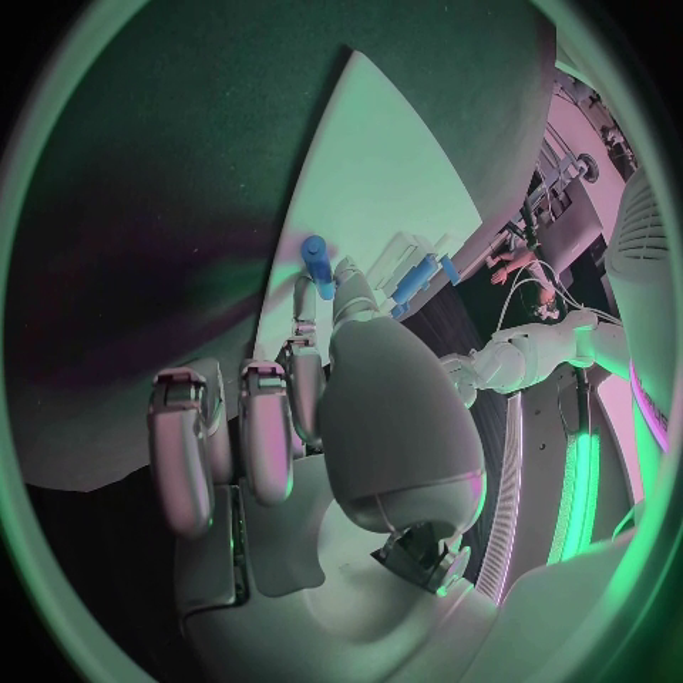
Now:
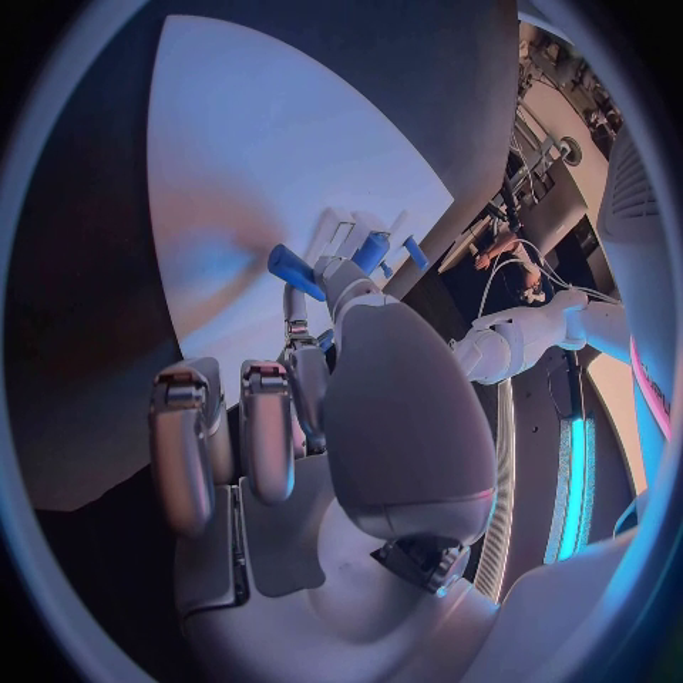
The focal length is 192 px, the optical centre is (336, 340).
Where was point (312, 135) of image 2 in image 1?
[407, 177]
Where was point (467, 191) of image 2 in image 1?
[494, 214]
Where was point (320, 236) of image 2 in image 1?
[389, 254]
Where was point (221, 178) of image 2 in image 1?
[343, 199]
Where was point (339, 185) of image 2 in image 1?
[411, 215]
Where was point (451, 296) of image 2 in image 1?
[466, 308]
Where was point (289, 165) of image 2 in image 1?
[387, 198]
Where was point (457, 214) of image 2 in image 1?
[482, 233]
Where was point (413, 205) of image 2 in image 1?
[453, 229]
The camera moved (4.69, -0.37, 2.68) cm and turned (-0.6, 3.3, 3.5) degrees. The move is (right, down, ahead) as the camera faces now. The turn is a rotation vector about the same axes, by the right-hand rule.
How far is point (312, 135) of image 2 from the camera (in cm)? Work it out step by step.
Match in image 1: (407, 177)
Lens distortion: too large to triangulate
Depth by eye ≈ 7.7 cm
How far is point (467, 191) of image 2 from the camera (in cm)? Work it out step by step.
Match in image 1: (494, 214)
Lens distortion: too large to triangulate
Depth by eye ≈ 27.8 cm
